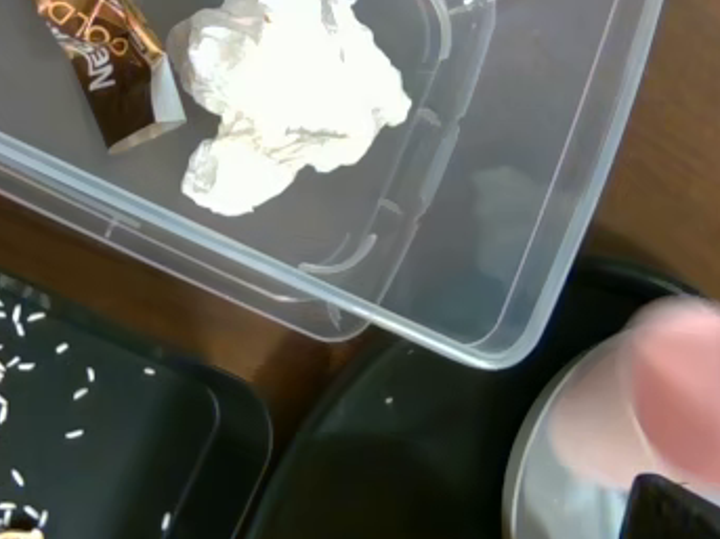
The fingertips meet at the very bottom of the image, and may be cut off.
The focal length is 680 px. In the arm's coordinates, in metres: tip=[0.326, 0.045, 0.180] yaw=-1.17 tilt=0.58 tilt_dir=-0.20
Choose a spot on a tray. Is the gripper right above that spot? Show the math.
Tray: at (143, 485)
Spot straight below the gripper: (127, 361)
Gap right in the picture ≈ 0.007 m
Gap up in the picture ≈ -0.052 m
Picture right, in the arm's axes = (cos(yaw), sin(yaw)) = (cos(-1.17), sin(-1.17)) = (0.390, -0.921)
Picture up, in the arm's axes = (-sin(yaw), cos(yaw)) = (0.921, 0.390)
Move = gap right · picture right + gap up · picture up = 0.007 · (0.390, -0.921) + (-0.052) · (0.921, 0.390) = (-0.045, -0.027) m
New position = tip + move = (0.326, 0.045) + (-0.045, -0.027) = (0.281, 0.018) m
Length of the move = √((-0.045)² + (-0.027)²) = 0.052 m
Lined up (within 0.02 m)? 0.052 ≥ 0.02, so no
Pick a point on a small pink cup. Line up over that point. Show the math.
Small pink cup: at (676, 401)
Spot straight below the gripper: (127, 361)
Gap right in the picture ≈ 0.219 m
Gap up in the picture ≈ -0.017 m
Picture right, in the arm's axes = (cos(yaw), sin(yaw)) = (cos(-1.17), sin(-1.17)) = (0.390, -0.921)
Picture up, in the arm's axes = (-sin(yaw), cos(yaw)) = (0.921, 0.390)
Move = gap right · picture right + gap up · picture up = 0.219 · (0.390, -0.921) + (-0.017) · (0.921, 0.390) = (0.070, -0.208) m
New position = tip + move = (0.326, 0.045) + (0.070, -0.208) = (0.396, -0.163) m
Length of the move = √(0.070² + (-0.208)²) = 0.219 m
Lined up before moving (within 0.02 m)? 0.219 ≥ 0.02, so no
